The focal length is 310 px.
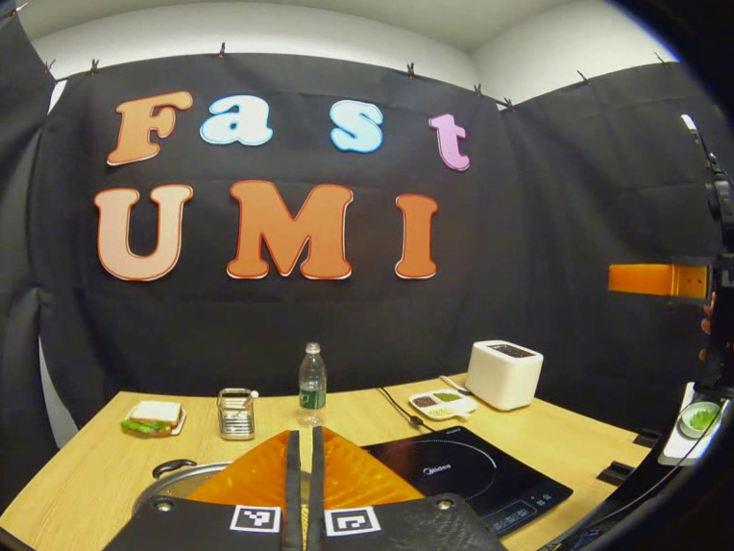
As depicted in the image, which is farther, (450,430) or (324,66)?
(324,66)

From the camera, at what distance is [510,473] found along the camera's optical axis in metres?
0.355

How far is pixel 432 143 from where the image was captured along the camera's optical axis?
1.002 m

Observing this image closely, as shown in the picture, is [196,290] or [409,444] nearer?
[409,444]

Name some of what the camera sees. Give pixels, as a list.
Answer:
- pot (169, 480)

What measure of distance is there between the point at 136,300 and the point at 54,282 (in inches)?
11.99

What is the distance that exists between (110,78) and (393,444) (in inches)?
57.40

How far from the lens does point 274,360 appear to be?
0.874 meters

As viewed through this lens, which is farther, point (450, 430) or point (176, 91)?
point (176, 91)

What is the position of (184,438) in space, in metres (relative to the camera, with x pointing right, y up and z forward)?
(-0.361, -0.397, 0.478)

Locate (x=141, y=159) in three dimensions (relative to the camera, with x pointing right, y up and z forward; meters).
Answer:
(-0.648, 0.408, 0.672)

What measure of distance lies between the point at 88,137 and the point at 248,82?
22.71 inches

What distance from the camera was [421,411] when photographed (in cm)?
65.7

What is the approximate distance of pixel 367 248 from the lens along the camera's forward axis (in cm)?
95.5

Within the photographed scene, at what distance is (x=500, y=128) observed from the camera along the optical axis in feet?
3.384

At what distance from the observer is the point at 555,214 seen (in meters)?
0.942

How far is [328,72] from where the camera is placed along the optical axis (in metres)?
0.873

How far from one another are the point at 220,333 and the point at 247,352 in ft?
0.347
